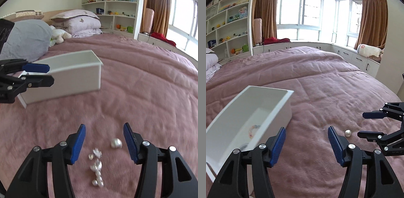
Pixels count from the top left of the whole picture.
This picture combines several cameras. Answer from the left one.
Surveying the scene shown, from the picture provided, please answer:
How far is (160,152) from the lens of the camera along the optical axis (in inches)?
2.30

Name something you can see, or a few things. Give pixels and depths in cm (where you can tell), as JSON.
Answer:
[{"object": "grey pillow", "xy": [27, 38]}, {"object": "pearl earring", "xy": [116, 143], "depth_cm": 18.1}, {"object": "plush toy", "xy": [59, 34], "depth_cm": 77.6}]

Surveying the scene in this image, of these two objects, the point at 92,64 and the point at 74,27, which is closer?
the point at 92,64

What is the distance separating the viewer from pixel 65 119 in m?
0.225

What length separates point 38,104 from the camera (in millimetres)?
259

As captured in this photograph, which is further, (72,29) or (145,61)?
(72,29)

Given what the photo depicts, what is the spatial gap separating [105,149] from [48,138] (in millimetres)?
138

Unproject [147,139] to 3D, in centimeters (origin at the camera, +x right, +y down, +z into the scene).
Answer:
(11.2, 9.6, 18.5)

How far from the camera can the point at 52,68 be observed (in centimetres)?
35.7

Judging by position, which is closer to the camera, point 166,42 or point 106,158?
point 106,158

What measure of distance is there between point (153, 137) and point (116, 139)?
0.096 m

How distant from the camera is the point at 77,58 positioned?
0.361 m

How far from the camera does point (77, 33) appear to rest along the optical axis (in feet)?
3.056

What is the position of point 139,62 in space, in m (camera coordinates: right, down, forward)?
(0.216, -0.199, 0.443)

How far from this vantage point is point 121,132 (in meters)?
0.204

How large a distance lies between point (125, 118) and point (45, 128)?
205 millimetres

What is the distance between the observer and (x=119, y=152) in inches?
6.79

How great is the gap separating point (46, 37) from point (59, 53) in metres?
0.185
